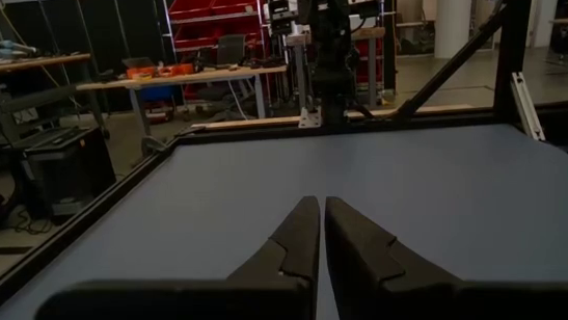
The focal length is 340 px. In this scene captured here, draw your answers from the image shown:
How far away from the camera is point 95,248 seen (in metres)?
0.434

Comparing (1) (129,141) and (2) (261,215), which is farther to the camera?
(1) (129,141)

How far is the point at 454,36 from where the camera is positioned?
4977 mm

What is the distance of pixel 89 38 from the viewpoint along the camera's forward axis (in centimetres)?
417.1

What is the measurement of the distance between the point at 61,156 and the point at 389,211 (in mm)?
2297

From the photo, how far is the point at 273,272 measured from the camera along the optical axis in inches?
2.39

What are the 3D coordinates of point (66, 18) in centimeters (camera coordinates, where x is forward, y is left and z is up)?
(410.0, 262.8, 171.8)

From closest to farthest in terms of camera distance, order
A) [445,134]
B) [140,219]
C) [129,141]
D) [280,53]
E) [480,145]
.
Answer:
[140,219] < [480,145] < [445,134] < [280,53] < [129,141]

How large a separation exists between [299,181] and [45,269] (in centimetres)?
35.2

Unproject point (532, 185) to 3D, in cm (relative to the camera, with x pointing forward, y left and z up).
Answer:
(45.0, -34.3, -3.5)

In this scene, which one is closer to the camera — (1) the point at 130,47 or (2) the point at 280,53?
(2) the point at 280,53

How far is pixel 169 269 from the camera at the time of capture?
0.375 metres

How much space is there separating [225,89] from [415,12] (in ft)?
11.316

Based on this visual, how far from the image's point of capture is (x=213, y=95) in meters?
3.631

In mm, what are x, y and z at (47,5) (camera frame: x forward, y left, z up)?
(4060, 2836, 1849)

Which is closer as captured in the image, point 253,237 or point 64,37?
point 253,237

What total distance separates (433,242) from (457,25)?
18.293 ft

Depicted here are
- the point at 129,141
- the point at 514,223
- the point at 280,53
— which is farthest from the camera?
the point at 129,141

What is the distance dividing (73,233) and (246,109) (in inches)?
120.13

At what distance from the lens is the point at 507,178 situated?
47.7 cm

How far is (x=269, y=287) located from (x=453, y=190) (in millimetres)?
491

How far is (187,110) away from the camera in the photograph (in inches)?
183.93

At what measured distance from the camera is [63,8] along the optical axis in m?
4.078
